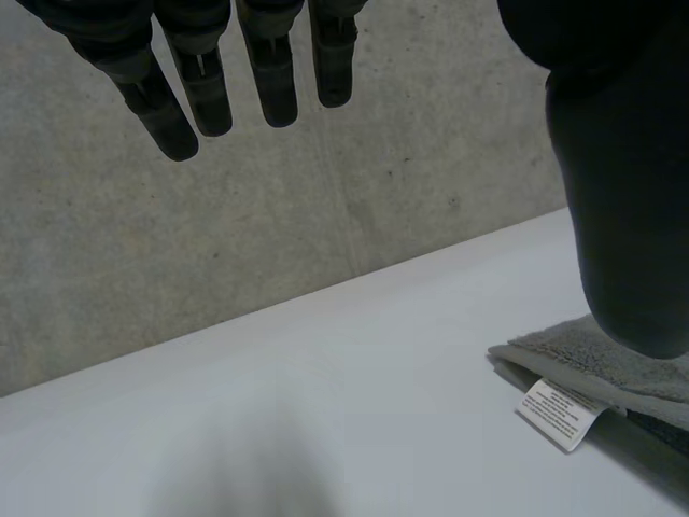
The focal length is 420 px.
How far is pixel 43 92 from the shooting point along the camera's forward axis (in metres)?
0.527

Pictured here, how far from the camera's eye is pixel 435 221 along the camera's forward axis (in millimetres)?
752

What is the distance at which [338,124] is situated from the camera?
2.199 feet

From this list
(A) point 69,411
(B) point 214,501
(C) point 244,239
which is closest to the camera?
(B) point 214,501

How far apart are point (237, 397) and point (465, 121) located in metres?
0.603

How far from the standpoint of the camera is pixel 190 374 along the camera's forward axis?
1.581 feet

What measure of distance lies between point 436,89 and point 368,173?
19.4cm

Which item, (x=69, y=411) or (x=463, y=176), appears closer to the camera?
(x=69, y=411)

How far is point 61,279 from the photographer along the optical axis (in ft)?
1.823

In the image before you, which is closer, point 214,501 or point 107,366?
point 214,501

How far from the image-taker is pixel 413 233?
29.06 inches

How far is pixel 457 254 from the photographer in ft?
2.287

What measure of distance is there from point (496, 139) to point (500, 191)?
9.5 centimetres

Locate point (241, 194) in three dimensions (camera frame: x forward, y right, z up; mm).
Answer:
(628, -154, 101)

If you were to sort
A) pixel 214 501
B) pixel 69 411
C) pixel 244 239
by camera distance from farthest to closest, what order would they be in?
pixel 244 239
pixel 69 411
pixel 214 501

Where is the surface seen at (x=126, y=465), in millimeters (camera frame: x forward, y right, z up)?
(350, -183, -170)

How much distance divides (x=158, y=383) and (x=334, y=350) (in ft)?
0.664

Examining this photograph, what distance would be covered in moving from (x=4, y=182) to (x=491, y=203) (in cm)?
74.9

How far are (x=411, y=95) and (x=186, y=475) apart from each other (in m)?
0.634

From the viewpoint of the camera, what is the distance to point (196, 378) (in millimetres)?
467

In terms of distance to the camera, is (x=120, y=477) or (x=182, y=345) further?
(x=182, y=345)

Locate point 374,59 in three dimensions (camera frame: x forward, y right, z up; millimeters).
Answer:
(680, 46, 327)

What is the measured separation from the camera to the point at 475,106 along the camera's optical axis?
756mm
